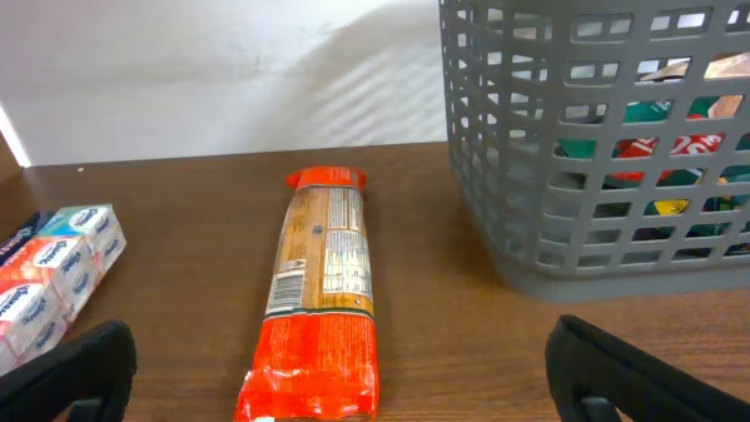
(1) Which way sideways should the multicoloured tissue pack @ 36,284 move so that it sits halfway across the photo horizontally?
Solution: Right
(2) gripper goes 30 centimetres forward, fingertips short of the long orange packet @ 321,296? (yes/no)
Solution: No
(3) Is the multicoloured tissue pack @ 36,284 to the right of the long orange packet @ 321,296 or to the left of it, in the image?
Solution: Left
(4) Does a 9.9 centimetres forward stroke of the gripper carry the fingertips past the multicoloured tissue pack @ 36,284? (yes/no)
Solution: No
